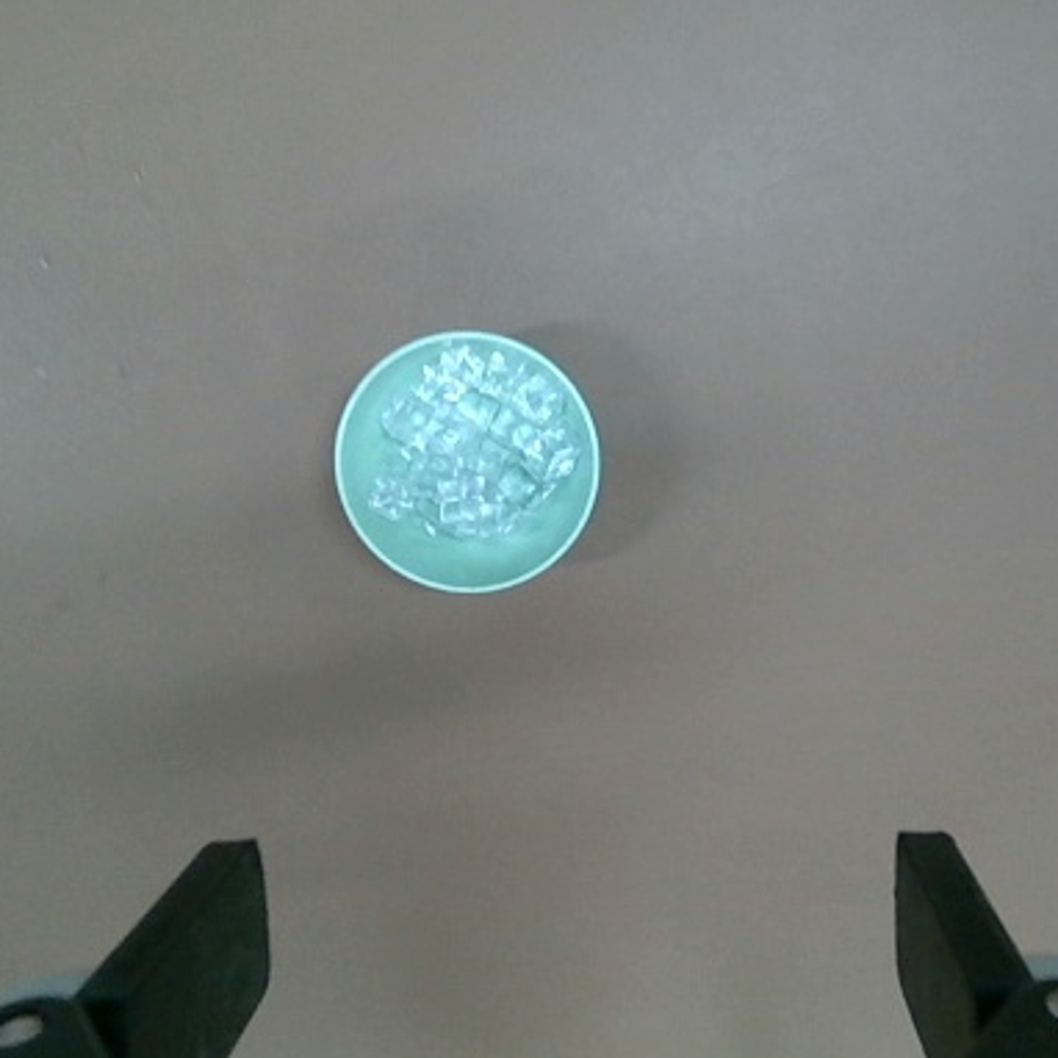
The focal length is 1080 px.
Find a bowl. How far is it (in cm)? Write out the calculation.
Location: (358, 466)
Endpoints: (373, 368), (561, 556)
Size in pixels = √((561 - 373)² + (556 - 368)²) = 266 px
Actual size ≈ 13.5 cm
Depth = focal length · actual size / size in pixels = 1080 · 13.5 / 266 = 54.8 cm
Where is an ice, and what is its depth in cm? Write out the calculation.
Location: (474, 450)
Endpoints: (396, 518), (544, 377)
Size in pixels = √((544 - 396)² + (518 - 377)²) = 204 px
Actual size ≈ 11.0 cm
Depth = focal length · actual size / size in pixels = 1080 · 11.0 / 204 = 58.2 cm
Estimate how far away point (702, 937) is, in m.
0.641
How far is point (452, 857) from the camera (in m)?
0.628
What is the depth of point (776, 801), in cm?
63.1
